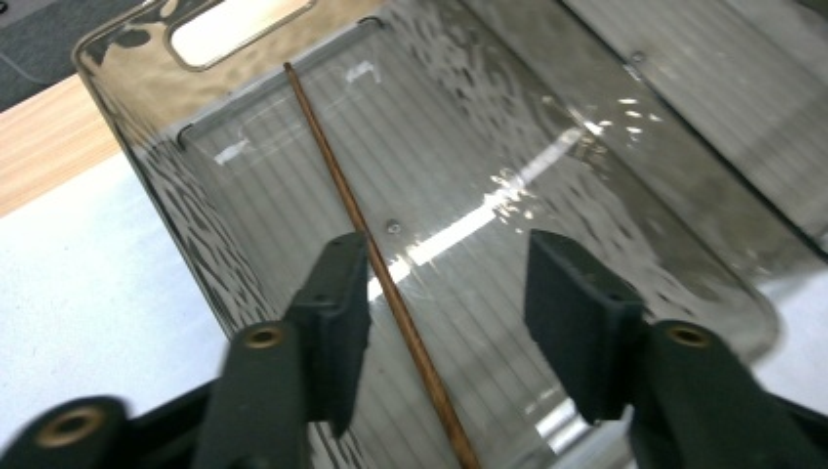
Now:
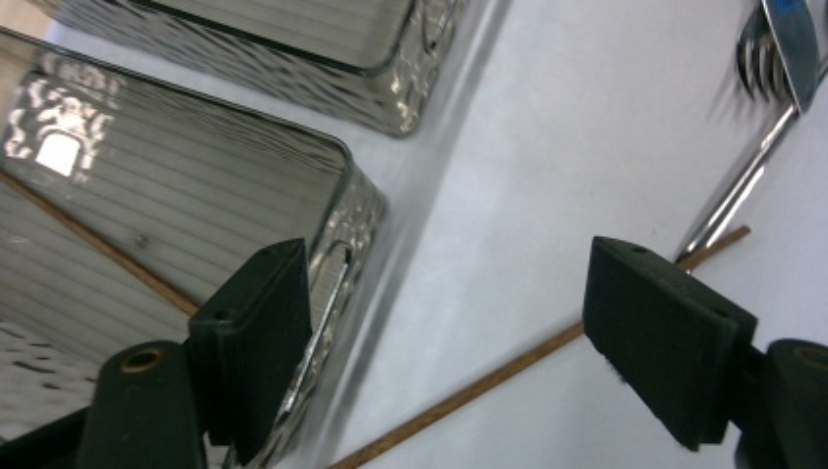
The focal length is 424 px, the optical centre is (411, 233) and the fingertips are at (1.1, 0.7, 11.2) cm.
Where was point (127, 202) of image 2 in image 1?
[399, 182]
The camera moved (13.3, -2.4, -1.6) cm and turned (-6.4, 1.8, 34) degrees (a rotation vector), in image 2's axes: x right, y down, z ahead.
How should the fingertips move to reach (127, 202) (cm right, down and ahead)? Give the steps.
Match in image 1: (399, 182)
Lens distortion: small
Without the rotation = (399, 182) rotated by (6.4, -1.8, -34) degrees = (345, 155)
Disparity in x = 345 - 127 = 218 px
Pixels from centre = 345 - 411 = -66 px
Depth = (focal length * move right - pixels from centre * move ahead) / disparity = (424 * 13.3 - (-66) * (-1.6)) / 218 = (5639.2 - 105.6) / 218 = 5533.6 / 218 = 25.4 cm
Right of the camera ~ -17.2 cm
Down from the camera ~ -1.9 cm
From the fingertips = (right, down, depth) - fingertips = (-17.2, -1.9, 25.4) - (1.1, 0.7, 11.2) = (-18.3, -2.6, 14.2) cm
Is that point where the fingertips would close? no
